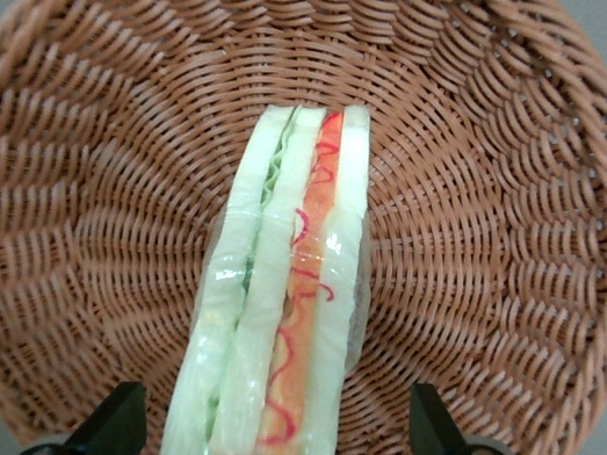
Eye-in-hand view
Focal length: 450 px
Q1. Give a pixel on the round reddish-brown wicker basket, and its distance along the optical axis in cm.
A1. (497, 194), 21.3 centimetres

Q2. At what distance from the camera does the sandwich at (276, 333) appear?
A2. 13.4 centimetres, roughly.

